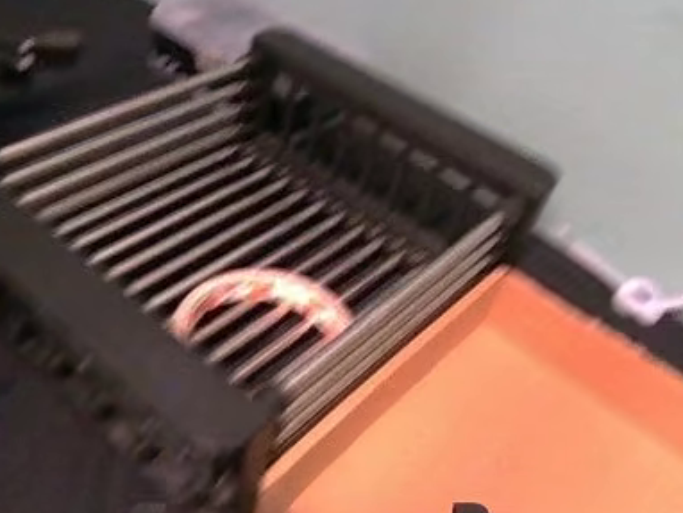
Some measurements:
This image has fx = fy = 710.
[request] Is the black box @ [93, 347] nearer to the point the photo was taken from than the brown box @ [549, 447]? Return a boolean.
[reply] True
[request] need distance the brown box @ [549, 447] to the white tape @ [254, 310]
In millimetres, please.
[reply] 170 millimeters or so.
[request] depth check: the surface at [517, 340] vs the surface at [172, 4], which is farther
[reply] The farther one is the surface at [172, 4].
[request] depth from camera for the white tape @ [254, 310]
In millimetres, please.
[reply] About 390 millimeters from the camera.
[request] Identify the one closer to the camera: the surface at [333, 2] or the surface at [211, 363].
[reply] The surface at [211, 363], it seems.
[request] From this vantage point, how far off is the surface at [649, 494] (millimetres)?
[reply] Roughly 346 millimeters.
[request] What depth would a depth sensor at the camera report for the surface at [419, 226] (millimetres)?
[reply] The depth is 448 millimeters.
